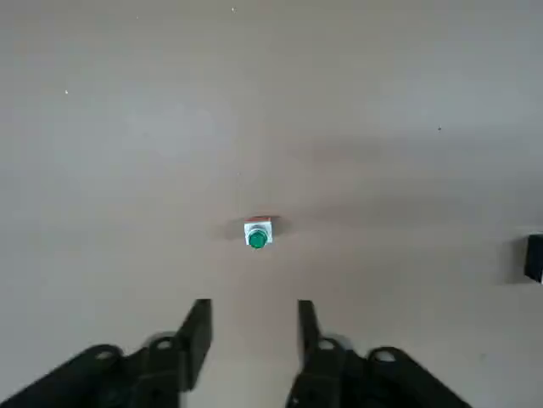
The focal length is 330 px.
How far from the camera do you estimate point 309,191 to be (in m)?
0.487

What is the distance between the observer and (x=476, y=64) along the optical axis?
1.491 feet

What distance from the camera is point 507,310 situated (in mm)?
534

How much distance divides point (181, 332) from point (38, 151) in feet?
1.575

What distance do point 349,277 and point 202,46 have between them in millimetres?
399

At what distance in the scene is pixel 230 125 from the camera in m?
0.465

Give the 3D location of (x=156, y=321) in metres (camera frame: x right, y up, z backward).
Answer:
(-0.187, -0.181, -0.525)

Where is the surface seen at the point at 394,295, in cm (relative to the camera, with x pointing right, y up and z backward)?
(19.3, -13.8, -52.4)

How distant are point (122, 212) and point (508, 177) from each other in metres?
0.579

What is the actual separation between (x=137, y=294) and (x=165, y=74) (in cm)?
33.2

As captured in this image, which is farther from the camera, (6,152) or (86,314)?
(86,314)

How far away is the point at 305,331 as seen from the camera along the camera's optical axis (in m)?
0.120

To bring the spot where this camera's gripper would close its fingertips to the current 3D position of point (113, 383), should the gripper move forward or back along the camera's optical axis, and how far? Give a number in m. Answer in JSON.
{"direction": "back", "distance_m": 0.058}

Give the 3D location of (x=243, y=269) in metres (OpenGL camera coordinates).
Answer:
(-0.046, -0.094, -0.510)

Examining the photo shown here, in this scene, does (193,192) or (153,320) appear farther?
(153,320)

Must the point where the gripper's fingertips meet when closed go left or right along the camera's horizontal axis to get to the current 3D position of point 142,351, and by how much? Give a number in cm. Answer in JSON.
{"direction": "left", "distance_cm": 3.5}

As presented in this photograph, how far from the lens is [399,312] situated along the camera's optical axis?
530 mm

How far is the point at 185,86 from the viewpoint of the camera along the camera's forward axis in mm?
453

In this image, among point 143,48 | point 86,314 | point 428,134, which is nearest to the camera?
point 143,48

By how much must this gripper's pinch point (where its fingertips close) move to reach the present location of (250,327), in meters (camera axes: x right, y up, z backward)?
(-0.028, -0.141, -0.375)

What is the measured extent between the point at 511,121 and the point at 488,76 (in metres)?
0.074

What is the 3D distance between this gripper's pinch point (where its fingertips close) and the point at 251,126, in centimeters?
35.3

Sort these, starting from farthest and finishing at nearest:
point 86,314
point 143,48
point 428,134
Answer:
point 86,314 → point 428,134 → point 143,48

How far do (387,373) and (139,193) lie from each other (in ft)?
1.499

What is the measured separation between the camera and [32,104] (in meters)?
0.454

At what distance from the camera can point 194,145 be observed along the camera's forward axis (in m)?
0.470
